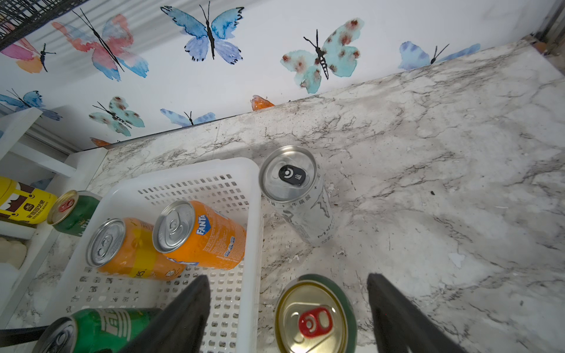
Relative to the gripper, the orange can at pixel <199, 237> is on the left.
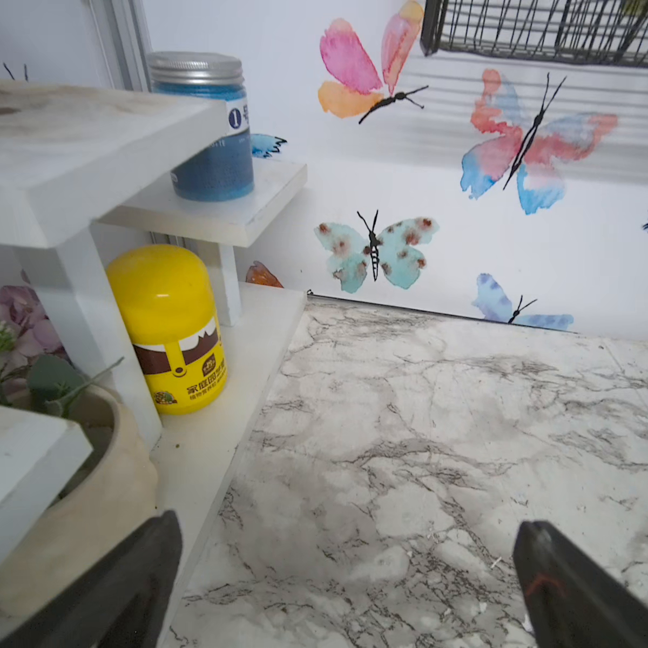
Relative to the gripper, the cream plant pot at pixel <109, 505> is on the left.
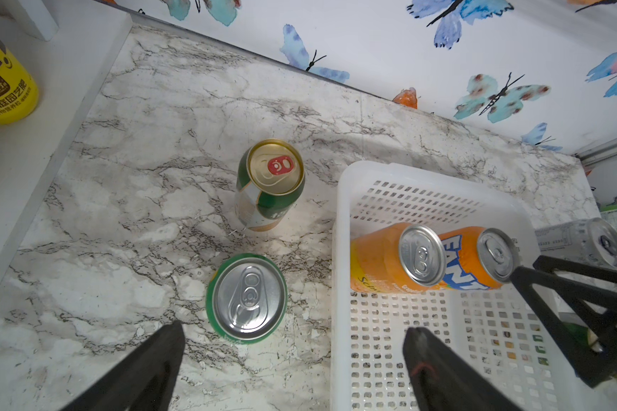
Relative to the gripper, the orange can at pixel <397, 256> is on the right.
